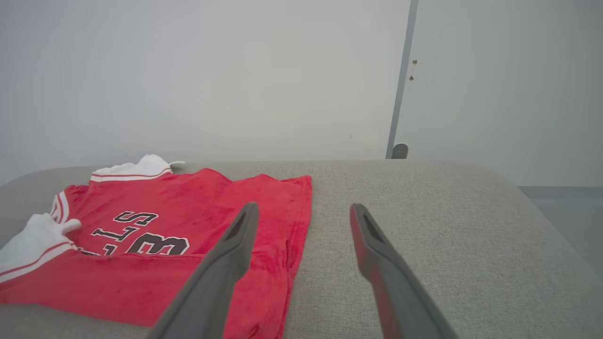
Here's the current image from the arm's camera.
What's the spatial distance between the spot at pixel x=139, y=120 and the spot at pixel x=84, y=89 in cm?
Roughly 14.9 cm.
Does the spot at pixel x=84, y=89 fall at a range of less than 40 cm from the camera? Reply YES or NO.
NO.
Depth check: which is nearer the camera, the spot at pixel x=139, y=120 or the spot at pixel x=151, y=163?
The spot at pixel x=151, y=163.
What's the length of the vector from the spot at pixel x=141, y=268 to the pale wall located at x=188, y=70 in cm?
Roughly 45.1 cm.
